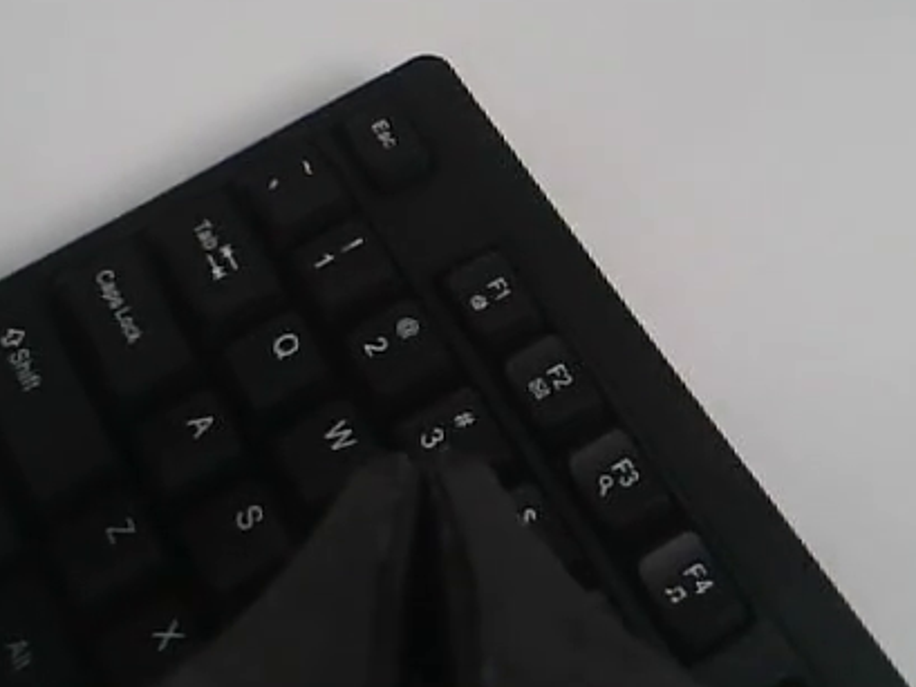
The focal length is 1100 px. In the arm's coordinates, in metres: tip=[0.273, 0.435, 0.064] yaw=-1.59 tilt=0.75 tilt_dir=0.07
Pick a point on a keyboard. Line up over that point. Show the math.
Keyboard: pixel (57, 482)
Going straight down, the gripper lands at: (438, 645)
Gap right in the image ≈ -0.064 m
Gap up in the image ≈ 0.024 m
Image right, in the arm's axes = (cos(yaw), sin(yaw)) = (cos(-1.59), sin(-1.59)) = (-0.019, -1.000)
Image up, in the arm's axes = (-sin(yaw), cos(yaw)) = (1.000, -0.019)
Move = gap right * image right + gap up * image up = -0.064 * (-0.019, -1.000) + 0.024 * (1.000, -0.019) = (0.025, 0.064) m
Goal = tip + move = (0.273, 0.435) + (0.025, 0.064) = (0.298, 0.499) m
Length of the move = sqrt(0.025^2 + 0.064^2) = 0.069 m
Already lined up (within 0.02 m)? 0.069 >= 0.02, so no
